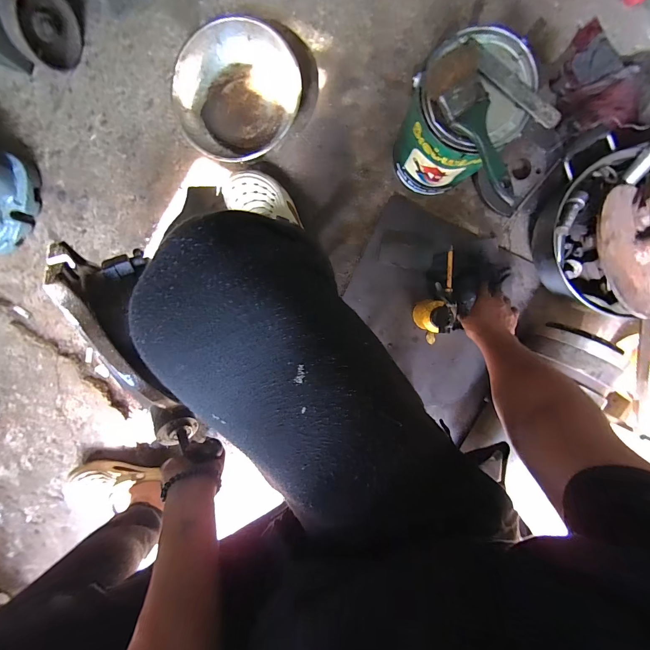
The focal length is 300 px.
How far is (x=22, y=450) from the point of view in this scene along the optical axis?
73.6 cm

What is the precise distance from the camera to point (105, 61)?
644 millimetres

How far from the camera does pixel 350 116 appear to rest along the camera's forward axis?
62.6 centimetres

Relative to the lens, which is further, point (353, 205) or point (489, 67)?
point (353, 205)

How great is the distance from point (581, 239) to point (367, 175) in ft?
1.45

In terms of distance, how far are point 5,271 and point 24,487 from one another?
0.53m

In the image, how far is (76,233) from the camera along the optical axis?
0.68 meters

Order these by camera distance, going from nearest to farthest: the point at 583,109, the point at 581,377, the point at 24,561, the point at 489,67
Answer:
the point at 489,67
the point at 581,377
the point at 583,109
the point at 24,561

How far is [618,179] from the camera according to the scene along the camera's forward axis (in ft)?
1.85

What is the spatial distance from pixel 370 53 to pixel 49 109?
713 mm

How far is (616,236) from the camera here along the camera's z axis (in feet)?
1.63

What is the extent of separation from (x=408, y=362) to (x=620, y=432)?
378 millimetres

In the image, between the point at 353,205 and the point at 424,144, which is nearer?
the point at 424,144

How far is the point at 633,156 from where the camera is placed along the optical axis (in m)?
0.53

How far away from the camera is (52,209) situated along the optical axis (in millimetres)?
661

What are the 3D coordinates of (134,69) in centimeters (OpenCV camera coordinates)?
(-41.9, -56.5, 65.2)

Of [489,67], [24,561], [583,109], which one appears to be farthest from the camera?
[24,561]

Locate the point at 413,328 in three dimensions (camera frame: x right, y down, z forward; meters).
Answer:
(0.194, 0.006, 0.646)

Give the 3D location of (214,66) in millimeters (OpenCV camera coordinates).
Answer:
(-227, -535, 610)

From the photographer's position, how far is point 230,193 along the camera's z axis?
1.957 feet

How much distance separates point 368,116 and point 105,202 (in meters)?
0.61

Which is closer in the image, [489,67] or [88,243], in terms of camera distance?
[489,67]

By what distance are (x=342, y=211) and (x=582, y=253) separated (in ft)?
1.57
